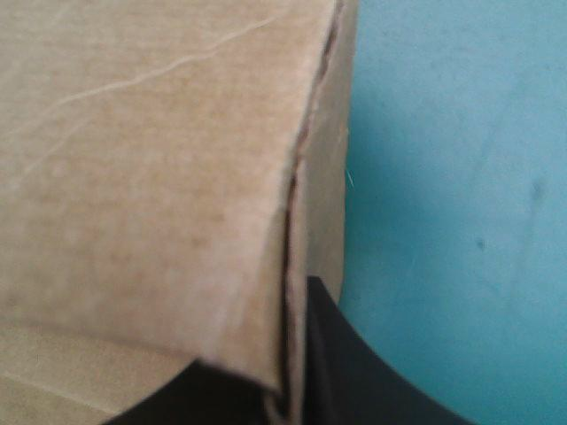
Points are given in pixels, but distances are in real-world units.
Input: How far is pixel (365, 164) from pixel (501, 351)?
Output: 12.4 centimetres
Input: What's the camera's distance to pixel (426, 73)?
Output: 23.4 centimetres
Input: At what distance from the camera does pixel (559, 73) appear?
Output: 21.9 centimetres
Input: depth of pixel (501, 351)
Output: 23.6 centimetres
